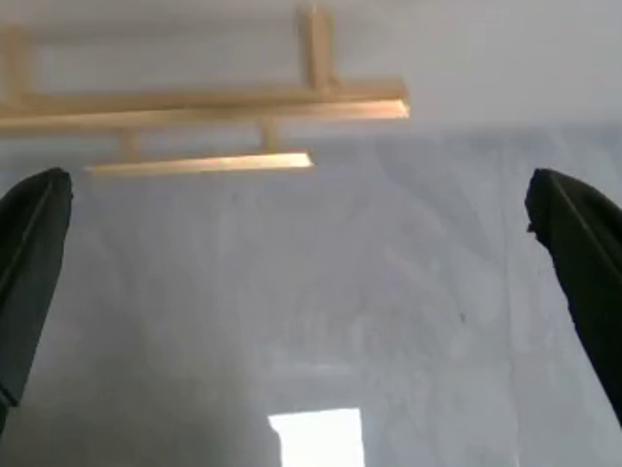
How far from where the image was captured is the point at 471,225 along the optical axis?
0.595m

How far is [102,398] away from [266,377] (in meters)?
0.150

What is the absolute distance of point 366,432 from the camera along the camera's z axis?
0.588 meters

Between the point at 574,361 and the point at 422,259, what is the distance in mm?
180

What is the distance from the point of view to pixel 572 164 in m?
0.610

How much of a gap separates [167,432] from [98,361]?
0.296 ft

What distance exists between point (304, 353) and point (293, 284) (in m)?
0.065

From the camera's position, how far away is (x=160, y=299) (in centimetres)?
55.2

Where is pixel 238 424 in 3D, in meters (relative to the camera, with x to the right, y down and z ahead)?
(-0.067, 0.174, 0.568)

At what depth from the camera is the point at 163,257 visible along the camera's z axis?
55.1 cm

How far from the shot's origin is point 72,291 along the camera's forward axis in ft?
1.779

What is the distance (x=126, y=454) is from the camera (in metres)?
0.555

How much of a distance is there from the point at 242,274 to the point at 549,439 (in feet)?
1.093

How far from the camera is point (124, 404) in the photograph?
0.552 meters

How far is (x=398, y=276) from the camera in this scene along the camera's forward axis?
585mm

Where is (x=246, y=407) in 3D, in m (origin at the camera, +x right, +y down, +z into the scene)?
(-0.060, 0.159, 0.568)

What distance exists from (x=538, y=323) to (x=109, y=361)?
0.402m

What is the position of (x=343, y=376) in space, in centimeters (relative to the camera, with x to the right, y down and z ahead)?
(2.9, 13.1, 58.1)
